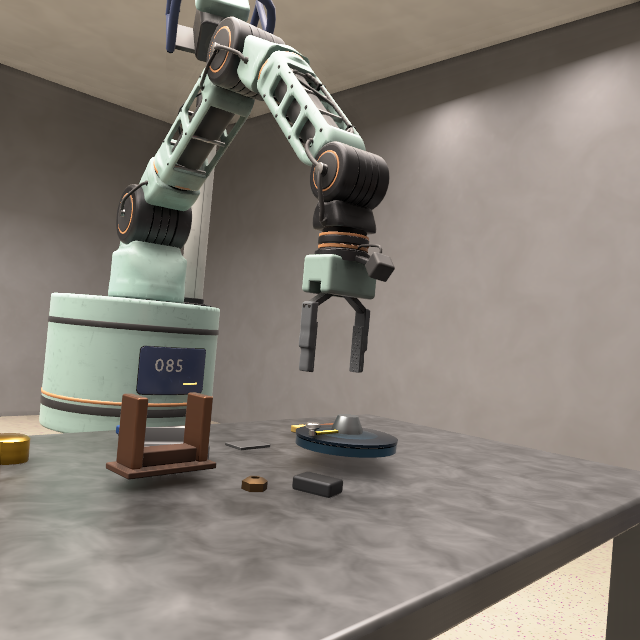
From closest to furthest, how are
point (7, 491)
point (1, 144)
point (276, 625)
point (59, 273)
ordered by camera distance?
1. point (276, 625)
2. point (7, 491)
3. point (1, 144)
4. point (59, 273)

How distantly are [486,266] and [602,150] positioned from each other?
3.223 feet

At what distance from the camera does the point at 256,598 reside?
0.431 m

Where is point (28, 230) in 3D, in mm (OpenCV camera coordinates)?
(-2660, -817, 5377)

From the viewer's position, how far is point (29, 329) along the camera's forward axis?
542.7cm

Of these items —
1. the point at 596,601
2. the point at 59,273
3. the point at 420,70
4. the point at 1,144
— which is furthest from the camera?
the point at 59,273

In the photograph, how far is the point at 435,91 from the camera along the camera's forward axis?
14.458 ft

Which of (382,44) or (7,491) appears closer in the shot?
(7,491)

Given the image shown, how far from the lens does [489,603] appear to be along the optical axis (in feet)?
1.736

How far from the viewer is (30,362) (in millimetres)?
5447

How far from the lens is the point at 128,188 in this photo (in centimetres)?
119.1

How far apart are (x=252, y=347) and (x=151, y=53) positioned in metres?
2.674

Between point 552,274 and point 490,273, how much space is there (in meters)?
0.424

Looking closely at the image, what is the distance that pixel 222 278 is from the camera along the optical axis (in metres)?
6.100

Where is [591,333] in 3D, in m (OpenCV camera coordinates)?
(1.610, 0.080, 3.494)

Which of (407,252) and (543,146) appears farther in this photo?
(407,252)

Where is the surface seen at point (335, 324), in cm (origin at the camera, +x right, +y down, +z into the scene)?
(13.0, 3.8, 494.1)

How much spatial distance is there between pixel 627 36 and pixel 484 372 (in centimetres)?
219.9

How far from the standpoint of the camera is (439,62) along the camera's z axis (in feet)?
14.438

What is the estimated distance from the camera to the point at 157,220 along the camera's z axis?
1.173 metres

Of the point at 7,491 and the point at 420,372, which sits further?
the point at 420,372

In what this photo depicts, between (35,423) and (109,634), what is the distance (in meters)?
5.340

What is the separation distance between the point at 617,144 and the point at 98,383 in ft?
11.226
